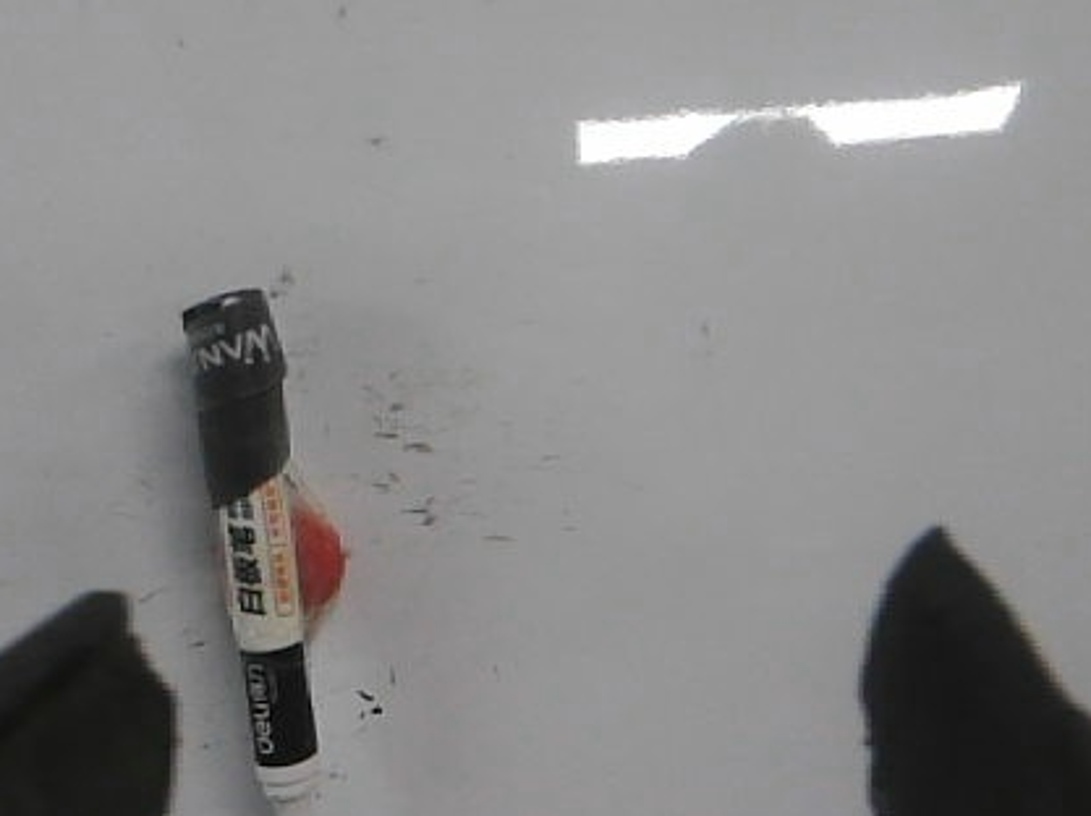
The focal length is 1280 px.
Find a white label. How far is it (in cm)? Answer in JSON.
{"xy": [260, 558], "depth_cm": 29.0}
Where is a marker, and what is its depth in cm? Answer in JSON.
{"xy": [231, 328], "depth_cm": 27.9}
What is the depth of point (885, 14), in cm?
30.0
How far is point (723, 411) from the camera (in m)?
0.313
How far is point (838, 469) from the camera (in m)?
0.316
